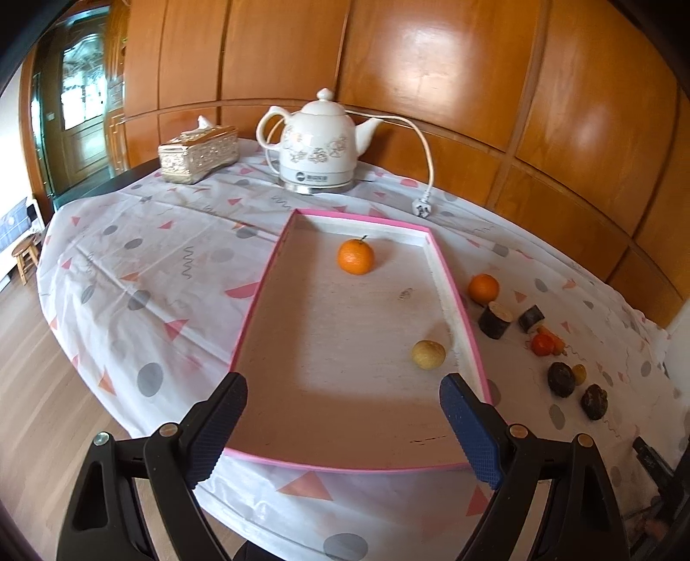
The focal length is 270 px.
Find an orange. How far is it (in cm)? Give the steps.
Pixel: (355, 254)
Endpoints: (337, 256), (374, 256)
Span in pixels = 374 - 337 = 37 px
Physical span ≈ 3.8 cm
Distance = focal length * physical span / span in pixels = 270 * 3.8 / 37 = 27.7 cm
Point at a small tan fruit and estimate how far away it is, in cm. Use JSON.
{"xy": [427, 353], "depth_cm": 20.1}
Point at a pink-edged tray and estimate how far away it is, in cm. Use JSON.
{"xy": [341, 398], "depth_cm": 18.6}
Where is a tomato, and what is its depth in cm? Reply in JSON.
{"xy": [542, 343], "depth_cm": 24.0}
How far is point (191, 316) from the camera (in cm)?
22.0
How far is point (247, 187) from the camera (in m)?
0.438
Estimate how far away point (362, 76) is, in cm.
40.2
